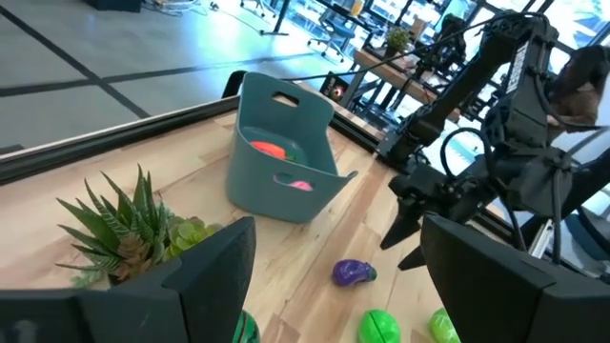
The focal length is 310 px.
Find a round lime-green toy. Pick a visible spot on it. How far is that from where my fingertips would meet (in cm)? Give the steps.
Where the fingertips would meet: at (336, 228), depth ≈ 11.0 cm
Round lime-green toy: at (377, 330), depth ≈ 35.6 cm
Ahead = object depth - fingertip depth = 35.6 - 11.0 = 24.6 cm
Right of the fingertips ≈ 7.1 cm
Down from the fingertips ≈ 16.1 cm
Total distance = sqrt(ahead^2 + right^2 + down^2) = sqrt(24.6^2 + 7.1^2 + 16.1^2) = 30.2 cm
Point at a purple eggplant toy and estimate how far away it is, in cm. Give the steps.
Pixel: (353, 272)
Opposite edges: (351, 259), (355, 283)
Size in pixels = sqrt((355 - 351)^2 + (283 - 259)^2) = 24 px
Actual size ≈ 3.3 cm
Depth = focal length * actual size / size in pixels = 310 * 3.3 / 24 = 42.6 cm
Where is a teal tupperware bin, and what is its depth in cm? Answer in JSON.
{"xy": [289, 125], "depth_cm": 65.3}
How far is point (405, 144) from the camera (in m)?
0.794
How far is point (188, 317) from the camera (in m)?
0.061
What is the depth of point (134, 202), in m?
0.271
